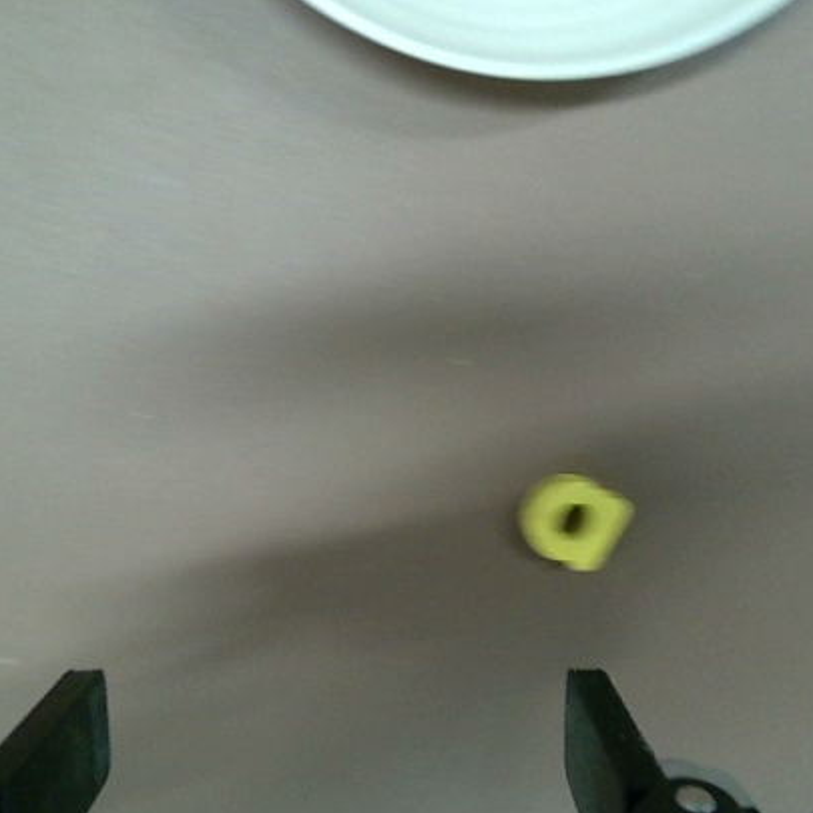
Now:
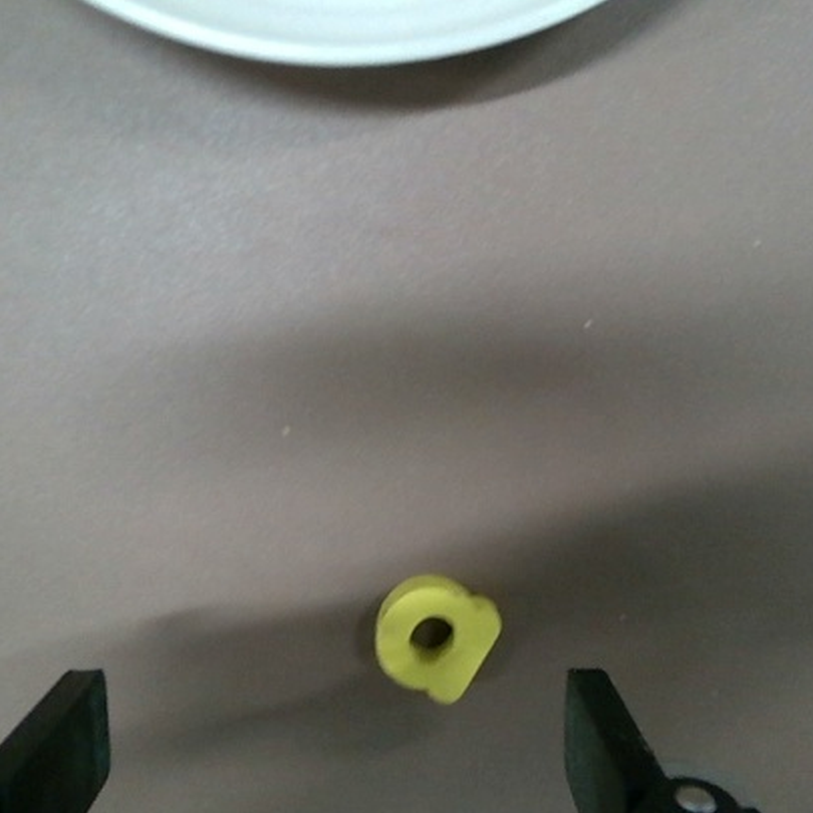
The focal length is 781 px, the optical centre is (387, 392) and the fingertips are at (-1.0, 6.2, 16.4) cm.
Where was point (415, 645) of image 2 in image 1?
[557, 527]
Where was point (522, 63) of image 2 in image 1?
[652, 74]
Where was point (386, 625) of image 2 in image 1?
[531, 513]
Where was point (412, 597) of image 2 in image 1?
[553, 489]
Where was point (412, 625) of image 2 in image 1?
[556, 511]
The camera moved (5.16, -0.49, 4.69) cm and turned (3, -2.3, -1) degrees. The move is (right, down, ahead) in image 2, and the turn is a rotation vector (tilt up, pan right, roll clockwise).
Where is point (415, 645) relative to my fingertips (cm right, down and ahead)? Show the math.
Match in image 1: (557, 527)
Lens distortion: small
Without the rotation = (557, 527) rotated by (-3, 2.3, 1) degrees = (589, 574)
Parallax in x = 589 - 415 = 174 px
Pixels from centre = 589 - 387 = 202 px
Depth = (focal length · move right - pixels from centre · move ahead) / parallax = (781 · 5.16 - 202 · 4.69) / 174 = (4029.96 - 947.38) / 174 = 3082.58 / 174 = 17.7 cm
Right of the camera = (x - centre x) · depth / focal length = (415 - 387) · 17.7 / 781 = 0.6 cm
Down from the camera = (y - centre y) · depth / focal length = (645 - 392) · 17.7 / 781 = 5.7 cm
From the fingertips = (right, down, depth) - fingertips = (0.6, 5.7, 17.7) - (-1.0, 6.2, 16.4) = (1.6, -0.5, 1.3) cm
If I closed now, would that point be between the fingertips? maybe
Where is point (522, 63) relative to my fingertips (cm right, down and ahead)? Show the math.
Match in image 1: (652, 74)
Lens distortion: small
Without the rotation = (652, 74) rotated by (-3, 2.3, 1) degrees = (687, 121)
Parallax in x = 687 - 522 = 165 px
Pixels from centre = 687 - 387 = 300 px
Depth = (focal length · move right - pixels from centre · move ahead) / parallax = (781 · 5.16 - 300 · 4.69) / 165 = (4029.96 - 1407) / 165 = 2622.96 / 165 = 15.9 cm
Right of the camera = (x - centre x) · depth / focal length = (522 - 387) · 15.9 / 781 = 2.7 cm
Down from the camera = (y - centre y) · depth / focal length = (63 - 392) · 15.9 / 781 = -6.7 cm
From the fingertips = (right, down, depth) - fingertips = (2.7, -6.7, 15.9) - (-1.0, 6.2, 16.4) = (3.7, -12.9, -0.5) cm
If I closed now, would that point be between the fingertips? no
